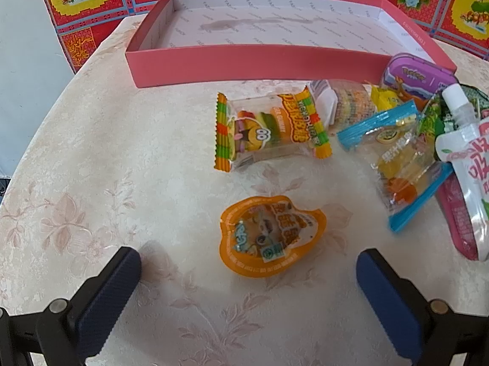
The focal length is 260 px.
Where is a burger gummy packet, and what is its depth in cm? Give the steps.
Position in the image: (280, 124)
Endpoints: (216, 132), (322, 125)
Apparent span = √((322 − 216)² + (132 − 125)²) = 106 px
Real span ≈ 5.7 cm
Distance from the camera = focal length × real span / apparent span = 260 × 5.7 / 106 = 14.0 cm
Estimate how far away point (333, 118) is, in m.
0.147
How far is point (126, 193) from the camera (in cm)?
13.2
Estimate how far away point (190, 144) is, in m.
0.152
